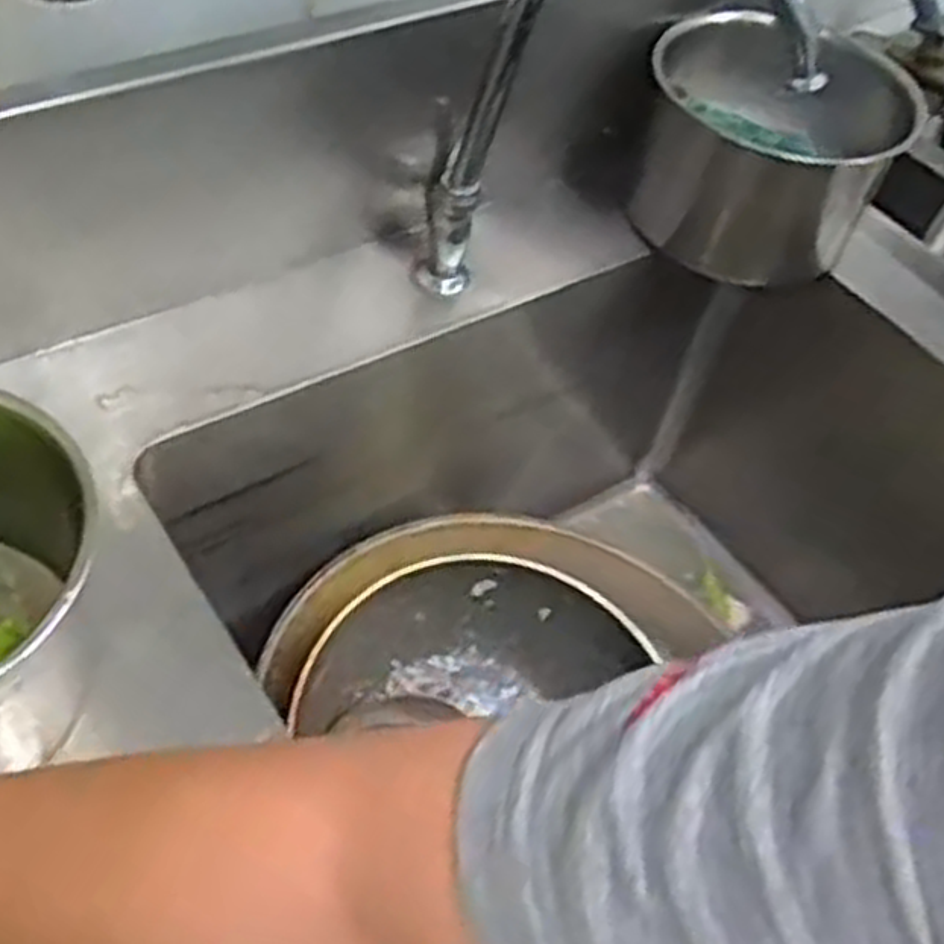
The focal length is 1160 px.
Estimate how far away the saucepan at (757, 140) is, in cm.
82.6
